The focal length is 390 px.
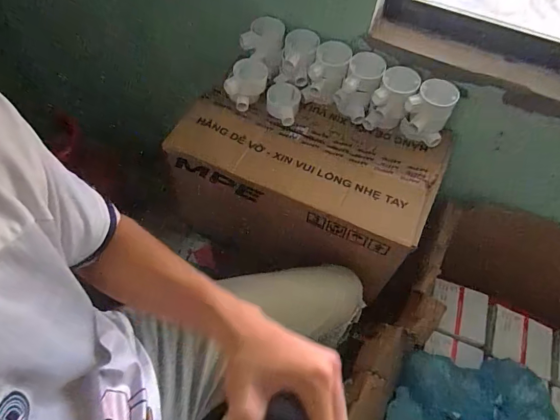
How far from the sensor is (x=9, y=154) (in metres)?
0.259

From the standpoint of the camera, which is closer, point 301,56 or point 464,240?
point 301,56

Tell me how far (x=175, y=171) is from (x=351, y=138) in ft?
1.133

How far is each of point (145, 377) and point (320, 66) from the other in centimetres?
59.7

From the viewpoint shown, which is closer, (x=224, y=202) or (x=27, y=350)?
(x=27, y=350)

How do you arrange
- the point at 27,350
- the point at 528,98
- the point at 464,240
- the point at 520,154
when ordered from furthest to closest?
the point at 464,240 → the point at 520,154 → the point at 528,98 → the point at 27,350

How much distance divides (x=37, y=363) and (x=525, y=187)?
0.851 metres

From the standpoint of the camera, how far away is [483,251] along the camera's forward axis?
0.875m

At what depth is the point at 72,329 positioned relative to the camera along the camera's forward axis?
13.03 inches

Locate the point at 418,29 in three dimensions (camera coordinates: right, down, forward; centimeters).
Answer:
(26.6, -34.8, 76.8)

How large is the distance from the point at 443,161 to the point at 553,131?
0.620ft

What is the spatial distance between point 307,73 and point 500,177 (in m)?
0.438

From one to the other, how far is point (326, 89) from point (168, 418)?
23.85 inches

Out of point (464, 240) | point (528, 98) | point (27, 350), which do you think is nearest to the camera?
point (27, 350)

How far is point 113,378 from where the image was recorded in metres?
0.476

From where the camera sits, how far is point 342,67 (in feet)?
2.382

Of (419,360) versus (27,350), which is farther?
(419,360)

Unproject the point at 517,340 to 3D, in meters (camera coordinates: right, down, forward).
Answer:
(0.512, 0.281, 0.852)

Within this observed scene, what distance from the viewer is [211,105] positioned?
75.7cm

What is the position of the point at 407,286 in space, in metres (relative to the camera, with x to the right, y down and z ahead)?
(0.250, 0.150, 0.767)

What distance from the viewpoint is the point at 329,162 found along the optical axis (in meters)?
0.714

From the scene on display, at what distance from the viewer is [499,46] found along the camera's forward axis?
0.708 m

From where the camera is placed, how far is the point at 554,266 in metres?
0.845
